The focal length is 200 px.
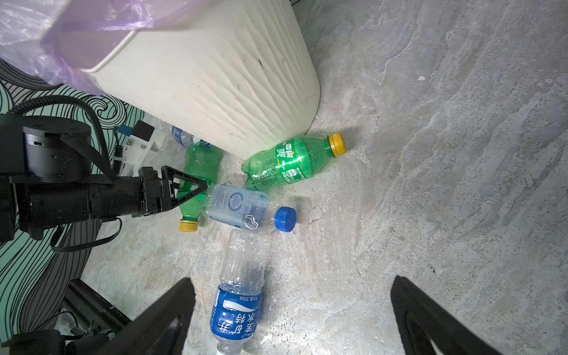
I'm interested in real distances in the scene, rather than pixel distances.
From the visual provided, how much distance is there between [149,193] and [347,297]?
1.005ft

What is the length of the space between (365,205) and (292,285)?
0.146 m

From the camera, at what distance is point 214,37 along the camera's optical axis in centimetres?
17.3

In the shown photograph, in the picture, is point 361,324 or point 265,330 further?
point 265,330

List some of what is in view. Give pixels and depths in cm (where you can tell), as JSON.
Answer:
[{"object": "blue-labelled white-capped bottle", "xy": [238, 292], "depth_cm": 25.5}, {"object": "clear blue-capped bottle", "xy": [236, 205]}]

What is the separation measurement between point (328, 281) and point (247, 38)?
0.278m

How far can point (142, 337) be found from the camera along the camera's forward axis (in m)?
0.063

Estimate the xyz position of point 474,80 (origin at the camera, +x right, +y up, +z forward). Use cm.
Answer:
(23.2, 11.3, 25.4)

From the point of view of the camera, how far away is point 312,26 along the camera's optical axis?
424 mm

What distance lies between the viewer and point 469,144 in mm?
236

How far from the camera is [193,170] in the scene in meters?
0.374

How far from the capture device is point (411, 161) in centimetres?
26.0

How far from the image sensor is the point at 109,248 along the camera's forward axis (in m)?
0.530

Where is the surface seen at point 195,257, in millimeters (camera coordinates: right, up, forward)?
(-184, -148, 382)

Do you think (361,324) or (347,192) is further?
(347,192)

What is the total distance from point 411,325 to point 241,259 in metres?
0.221

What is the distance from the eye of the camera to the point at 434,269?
0.713 feet

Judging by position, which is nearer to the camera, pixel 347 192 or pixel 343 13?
pixel 347 192
